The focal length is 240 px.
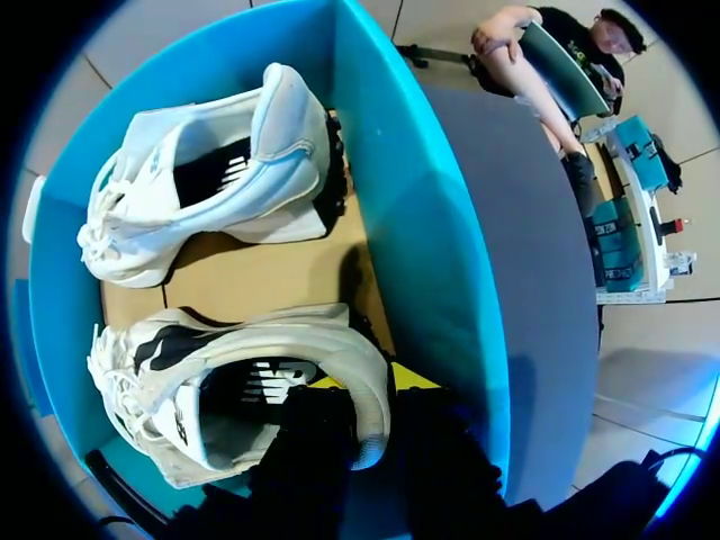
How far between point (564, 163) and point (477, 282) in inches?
34.64

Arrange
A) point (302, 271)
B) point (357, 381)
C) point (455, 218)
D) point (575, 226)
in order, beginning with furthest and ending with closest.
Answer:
point (575, 226)
point (302, 271)
point (357, 381)
point (455, 218)

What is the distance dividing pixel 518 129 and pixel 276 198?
0.329 meters

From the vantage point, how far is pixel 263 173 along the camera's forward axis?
9.4cm

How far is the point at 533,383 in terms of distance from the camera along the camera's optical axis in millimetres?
214

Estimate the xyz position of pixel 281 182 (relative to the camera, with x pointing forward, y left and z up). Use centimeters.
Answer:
(10.5, 4.7, 4.7)

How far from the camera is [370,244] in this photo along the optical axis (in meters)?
0.183

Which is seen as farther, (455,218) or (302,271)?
(302,271)

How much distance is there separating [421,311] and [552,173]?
313mm

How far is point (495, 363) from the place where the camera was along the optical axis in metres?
0.061

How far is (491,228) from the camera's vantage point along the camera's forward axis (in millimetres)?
221

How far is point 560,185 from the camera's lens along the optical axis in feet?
0.802

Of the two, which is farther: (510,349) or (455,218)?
(510,349)

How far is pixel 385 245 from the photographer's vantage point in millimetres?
144

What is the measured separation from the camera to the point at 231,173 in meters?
0.139

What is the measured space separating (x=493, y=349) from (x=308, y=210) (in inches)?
5.55

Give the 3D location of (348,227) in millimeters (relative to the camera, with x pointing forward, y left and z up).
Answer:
(192, 23, 41)
